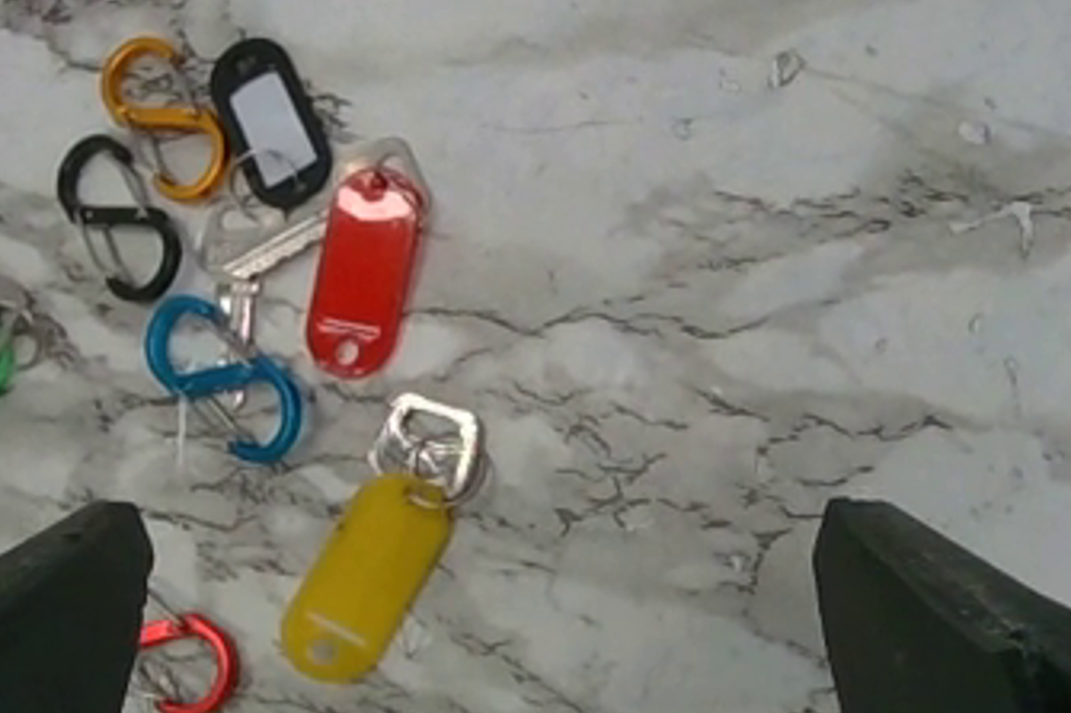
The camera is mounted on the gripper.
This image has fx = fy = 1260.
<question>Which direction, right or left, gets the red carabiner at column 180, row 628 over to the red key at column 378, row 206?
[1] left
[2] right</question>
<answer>2</answer>
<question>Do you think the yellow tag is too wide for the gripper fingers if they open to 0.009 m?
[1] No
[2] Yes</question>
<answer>2</answer>
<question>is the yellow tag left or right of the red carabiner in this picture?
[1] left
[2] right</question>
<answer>2</answer>
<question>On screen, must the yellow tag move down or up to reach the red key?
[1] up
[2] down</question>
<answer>1</answer>
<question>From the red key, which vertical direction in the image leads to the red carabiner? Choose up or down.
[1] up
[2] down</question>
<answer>2</answer>
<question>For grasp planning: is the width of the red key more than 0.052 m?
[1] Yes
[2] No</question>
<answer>2</answer>
